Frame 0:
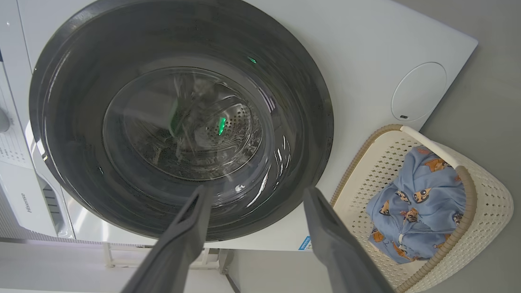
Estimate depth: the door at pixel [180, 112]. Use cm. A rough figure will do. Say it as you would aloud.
Forty-one centimetres.
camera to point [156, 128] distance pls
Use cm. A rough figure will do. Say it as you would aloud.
Forty-one centimetres.
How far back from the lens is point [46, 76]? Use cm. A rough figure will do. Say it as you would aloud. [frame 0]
Twenty-eight centimetres.
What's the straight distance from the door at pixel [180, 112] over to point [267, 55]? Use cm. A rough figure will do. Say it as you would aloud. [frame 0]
Nineteen centimetres.
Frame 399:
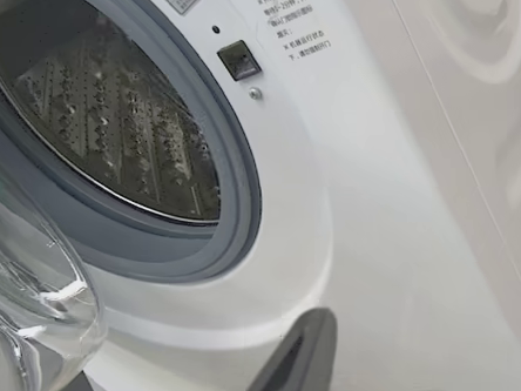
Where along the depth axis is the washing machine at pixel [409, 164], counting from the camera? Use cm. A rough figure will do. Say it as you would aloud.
Thirty-four centimetres.
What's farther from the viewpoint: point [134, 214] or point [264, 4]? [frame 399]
Point [134, 214].
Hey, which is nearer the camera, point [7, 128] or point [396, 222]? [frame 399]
Point [396, 222].
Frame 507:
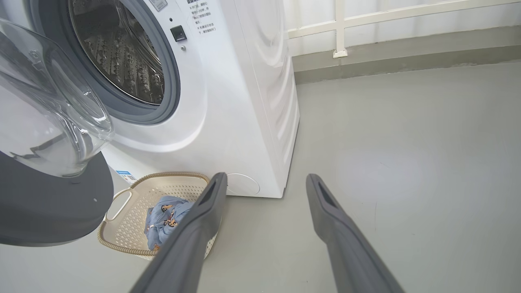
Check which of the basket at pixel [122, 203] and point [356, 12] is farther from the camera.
Point [356, 12].
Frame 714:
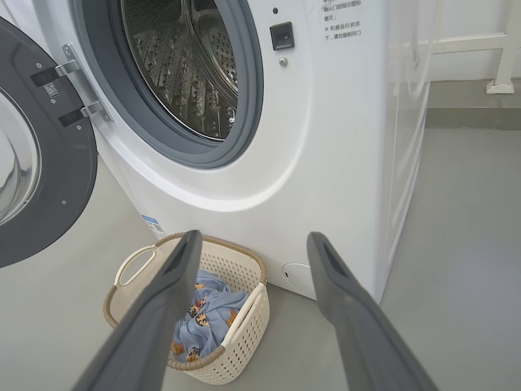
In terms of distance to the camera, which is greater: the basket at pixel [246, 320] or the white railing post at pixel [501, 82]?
The white railing post.
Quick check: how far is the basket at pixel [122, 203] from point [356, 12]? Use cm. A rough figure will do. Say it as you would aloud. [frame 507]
One hundred nineteen centimetres.
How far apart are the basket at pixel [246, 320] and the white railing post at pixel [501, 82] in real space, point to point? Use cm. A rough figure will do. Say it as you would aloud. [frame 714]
One hundred centimetres.
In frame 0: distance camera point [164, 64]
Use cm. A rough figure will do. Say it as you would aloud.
Thirty-three centimetres.
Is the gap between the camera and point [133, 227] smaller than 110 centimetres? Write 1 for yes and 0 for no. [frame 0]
1
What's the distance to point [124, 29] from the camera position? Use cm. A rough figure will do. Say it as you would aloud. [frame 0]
Twenty-seven centimetres.
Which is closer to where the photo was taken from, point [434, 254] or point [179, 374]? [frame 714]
Point [179, 374].
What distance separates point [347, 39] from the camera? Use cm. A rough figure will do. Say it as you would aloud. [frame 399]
Thirty-one centimetres.
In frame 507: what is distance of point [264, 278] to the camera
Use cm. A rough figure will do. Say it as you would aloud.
Forty-two centimetres.
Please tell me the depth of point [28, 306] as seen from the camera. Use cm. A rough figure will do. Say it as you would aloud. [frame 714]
Sixty-five centimetres.
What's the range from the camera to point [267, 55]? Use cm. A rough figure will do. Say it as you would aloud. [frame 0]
Thirty centimetres.
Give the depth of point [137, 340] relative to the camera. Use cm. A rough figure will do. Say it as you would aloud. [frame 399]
Sixty-six centimetres.
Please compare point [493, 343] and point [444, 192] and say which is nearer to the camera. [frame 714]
Point [493, 343].
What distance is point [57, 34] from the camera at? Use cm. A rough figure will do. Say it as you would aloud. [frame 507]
Thirty-nine centimetres.
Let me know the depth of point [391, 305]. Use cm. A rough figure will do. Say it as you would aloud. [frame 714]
Forty-seven centimetres.
